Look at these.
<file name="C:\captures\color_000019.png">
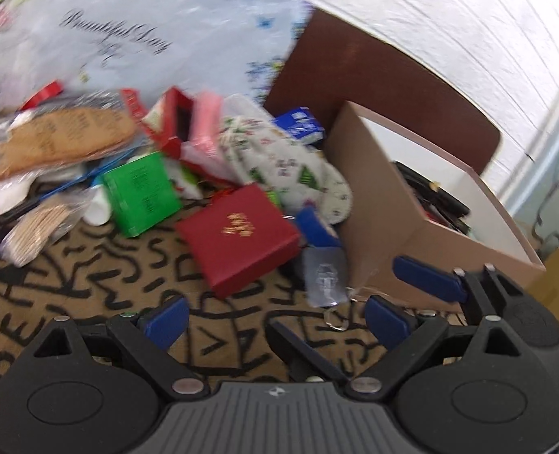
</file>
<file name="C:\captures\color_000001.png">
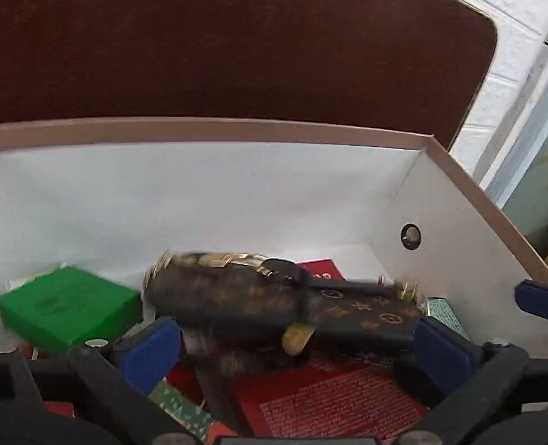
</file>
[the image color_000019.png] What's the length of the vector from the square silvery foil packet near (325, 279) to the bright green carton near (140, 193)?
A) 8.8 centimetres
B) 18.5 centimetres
B)
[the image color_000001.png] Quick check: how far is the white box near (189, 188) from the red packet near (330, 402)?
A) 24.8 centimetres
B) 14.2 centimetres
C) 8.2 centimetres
B)
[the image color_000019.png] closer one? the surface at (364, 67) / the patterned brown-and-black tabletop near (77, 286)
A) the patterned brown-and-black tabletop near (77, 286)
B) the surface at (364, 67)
A)
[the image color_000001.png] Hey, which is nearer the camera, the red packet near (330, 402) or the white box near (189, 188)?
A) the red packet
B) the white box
A)
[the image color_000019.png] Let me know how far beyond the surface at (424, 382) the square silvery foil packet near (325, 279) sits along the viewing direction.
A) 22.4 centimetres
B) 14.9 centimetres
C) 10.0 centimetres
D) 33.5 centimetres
A)
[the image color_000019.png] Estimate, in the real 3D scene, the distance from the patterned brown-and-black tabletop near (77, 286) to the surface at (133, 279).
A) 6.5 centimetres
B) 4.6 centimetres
B)
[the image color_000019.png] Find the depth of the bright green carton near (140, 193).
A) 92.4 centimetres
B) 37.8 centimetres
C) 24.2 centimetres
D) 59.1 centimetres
C)
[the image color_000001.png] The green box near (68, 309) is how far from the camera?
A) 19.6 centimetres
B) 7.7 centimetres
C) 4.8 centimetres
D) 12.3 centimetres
A)
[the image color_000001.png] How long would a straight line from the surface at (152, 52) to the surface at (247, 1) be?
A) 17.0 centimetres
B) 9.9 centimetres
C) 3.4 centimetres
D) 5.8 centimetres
D)
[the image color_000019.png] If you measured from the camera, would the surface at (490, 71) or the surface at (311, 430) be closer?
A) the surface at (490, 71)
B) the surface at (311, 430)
B)
